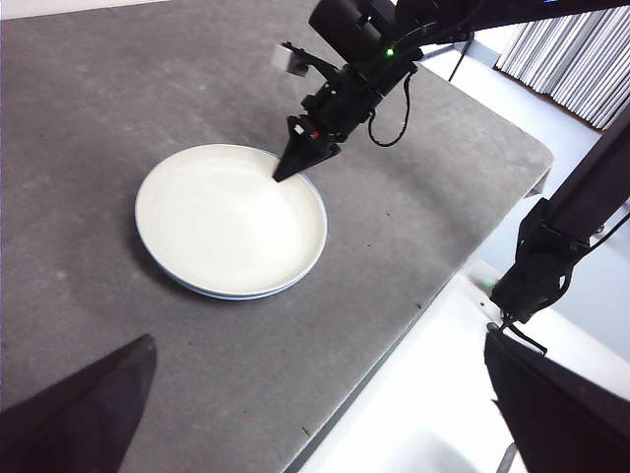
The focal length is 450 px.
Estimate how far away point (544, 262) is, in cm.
51.8
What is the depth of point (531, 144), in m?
0.962
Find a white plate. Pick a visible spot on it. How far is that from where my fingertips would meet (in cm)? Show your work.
Where the fingertips would meet: pixel (326, 344), depth: about 12.3 cm
White plate: pixel (232, 234), depth: about 52.8 cm
Ahead = object depth - fingertip depth = 52.8 - 12.3 = 40.5 cm
Right of the fingertips: about -10.7 cm
Down from the fingertips: about -3.3 cm
Distance = sqrt(ahead^2 + right^2 + down^2) = sqrt(40.5^2 + (-10.7)^2 + (-3.3)^2) = 42.0 cm
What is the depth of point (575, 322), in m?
0.618
